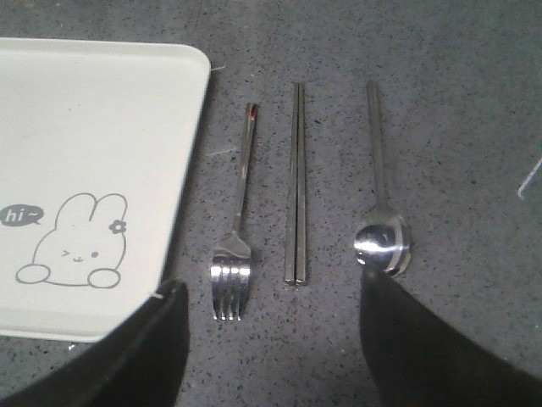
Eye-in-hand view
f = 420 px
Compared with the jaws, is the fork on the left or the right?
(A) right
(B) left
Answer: (B)
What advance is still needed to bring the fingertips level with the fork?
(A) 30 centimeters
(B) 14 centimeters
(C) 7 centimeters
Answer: (B)
